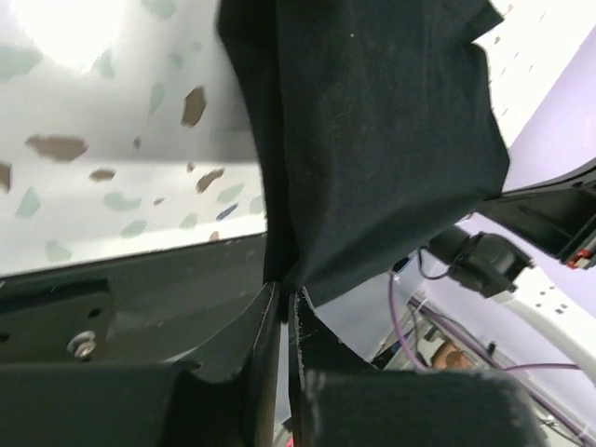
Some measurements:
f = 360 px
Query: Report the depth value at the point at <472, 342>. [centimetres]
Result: Maybe 85.2 cm.
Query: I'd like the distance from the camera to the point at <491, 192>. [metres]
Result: It's about 0.329 m away.
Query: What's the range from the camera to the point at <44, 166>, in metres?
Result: 0.144 m or so.
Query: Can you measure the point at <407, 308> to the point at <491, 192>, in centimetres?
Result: roughly 68.4 cm
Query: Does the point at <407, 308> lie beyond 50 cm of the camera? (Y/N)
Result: Y.
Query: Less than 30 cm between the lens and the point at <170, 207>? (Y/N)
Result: Y.
